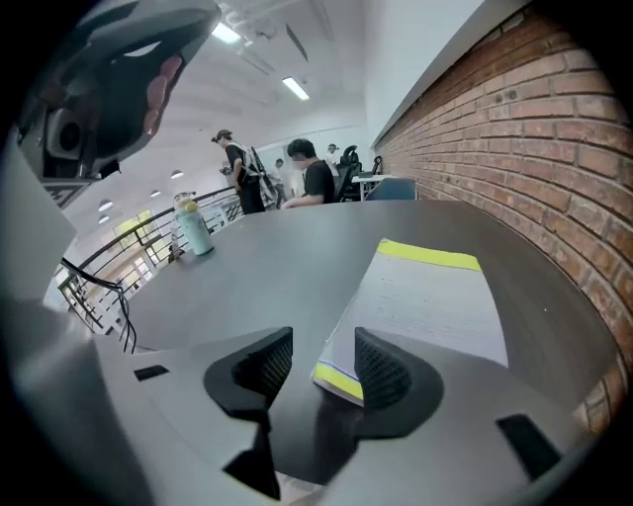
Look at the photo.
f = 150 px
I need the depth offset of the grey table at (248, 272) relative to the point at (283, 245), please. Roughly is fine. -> -0.08 m
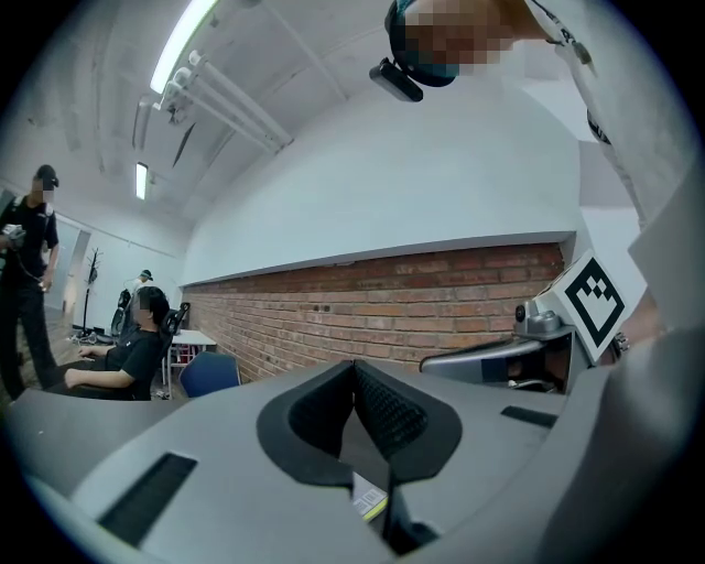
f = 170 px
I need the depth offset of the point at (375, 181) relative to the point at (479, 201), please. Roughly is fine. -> 0.25 m
